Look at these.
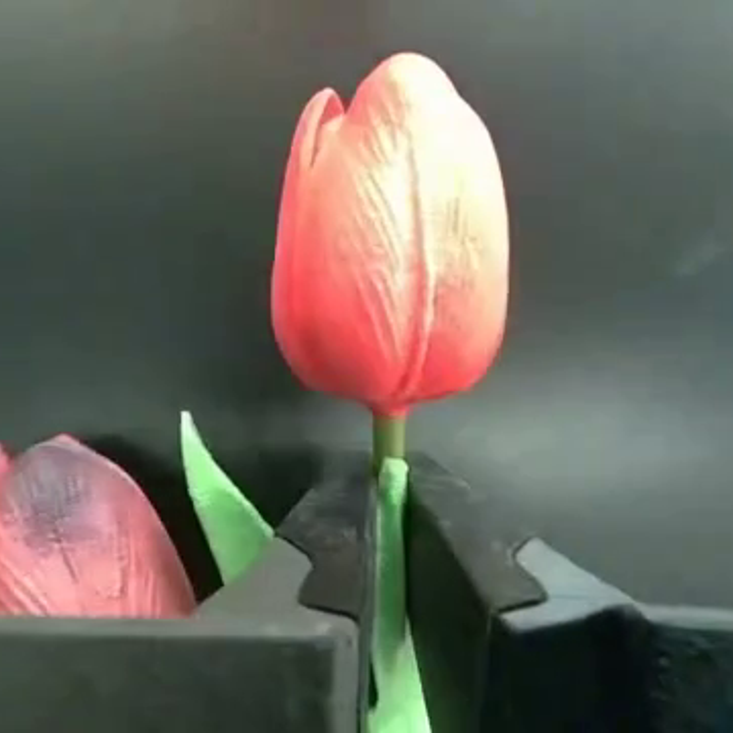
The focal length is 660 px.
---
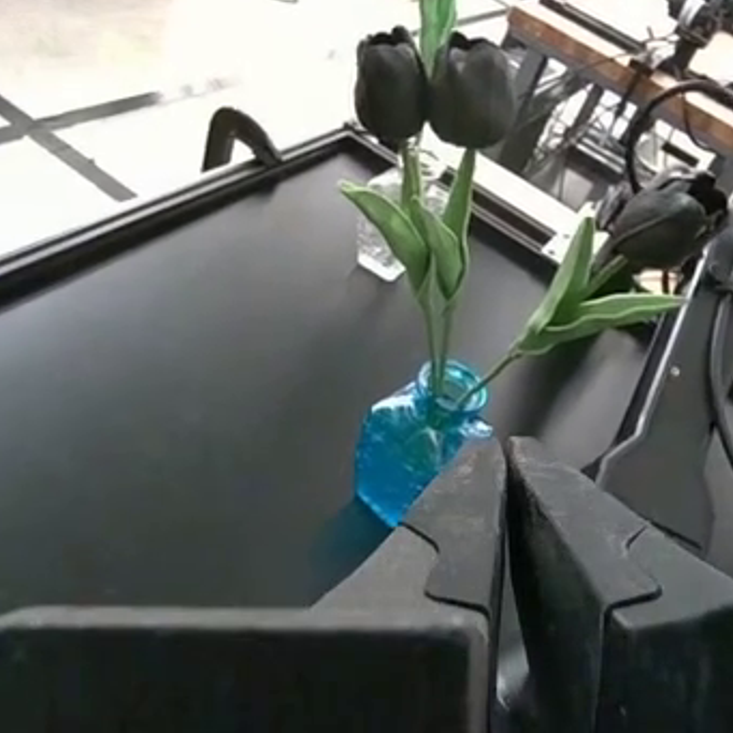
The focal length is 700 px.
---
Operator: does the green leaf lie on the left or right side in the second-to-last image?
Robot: Left.
